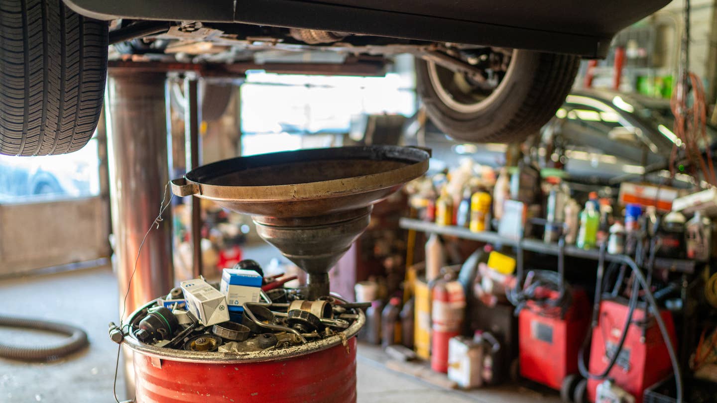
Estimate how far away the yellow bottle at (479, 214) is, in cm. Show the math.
Endpoints: (482, 191), (478, 232)
Real span ≈ 27.8 cm
Span in the image = sqrt((482 - 478)^2 + (232 - 191)^2) = 41 px
Focal length ≈ 550 px
Distance = focal length * real span / span in the image = 550 * 27.8 / 41 = 372.9 cm
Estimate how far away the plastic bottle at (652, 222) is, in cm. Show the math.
Endpoints: (651, 205), (654, 235)
Real span ≈ 16.9 cm
Span in the image = sqrt((654 - 651)^2 + (235 - 205)^2) = 30 px
Distance = focal length * real span / span in the image = 550 * 16.9 / 30 = 309.8 cm
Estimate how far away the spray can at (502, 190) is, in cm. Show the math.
Endpoints: (501, 169), (501, 217)
Real span ≈ 32.1 cm
Span in the image = 217 - 169 = 48 px
Distance = focal length * real span / span in the image = 550 * 32.1 / 48 = 367.8 cm
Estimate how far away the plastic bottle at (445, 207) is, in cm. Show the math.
Endpoints: (443, 188), (443, 225)
Real span ≈ 26.4 cm
Span in the image = 225 - 188 = 37 px
Distance = focal length * real span / span in the image = 550 * 26.4 / 37 = 392.4 cm
